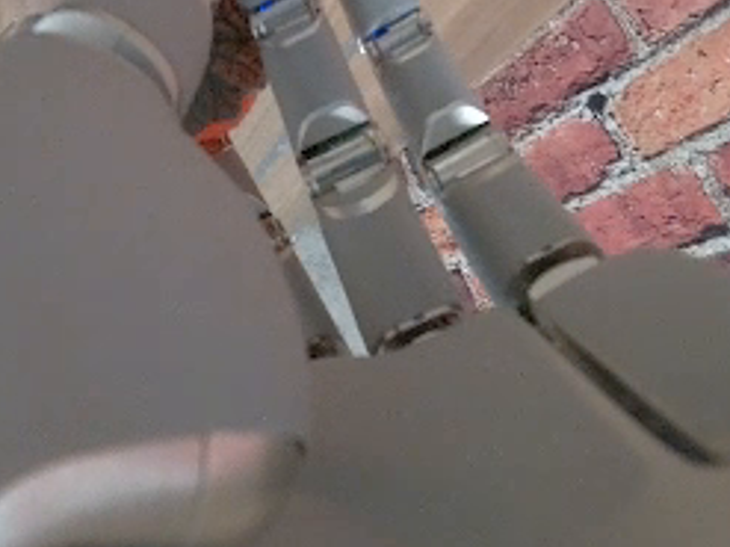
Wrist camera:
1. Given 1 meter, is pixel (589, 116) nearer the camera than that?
yes
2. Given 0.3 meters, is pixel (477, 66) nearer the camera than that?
no
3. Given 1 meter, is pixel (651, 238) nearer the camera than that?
yes
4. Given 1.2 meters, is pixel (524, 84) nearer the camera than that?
yes
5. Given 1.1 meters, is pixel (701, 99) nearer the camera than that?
yes
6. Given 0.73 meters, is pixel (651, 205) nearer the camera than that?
yes
